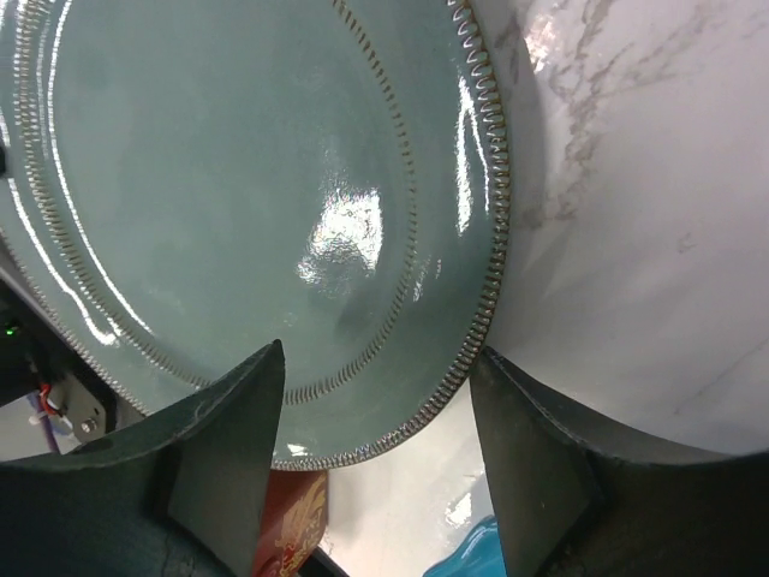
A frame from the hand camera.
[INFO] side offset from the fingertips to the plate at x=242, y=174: Left: 48mm.
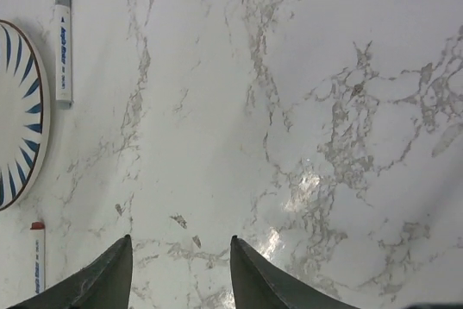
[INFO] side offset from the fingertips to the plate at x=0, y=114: Left: 203mm.
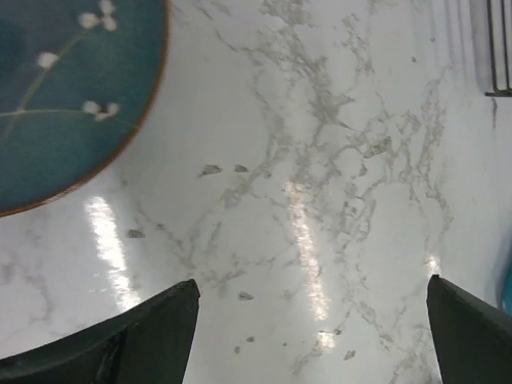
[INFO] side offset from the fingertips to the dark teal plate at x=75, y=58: Left: 128mm.
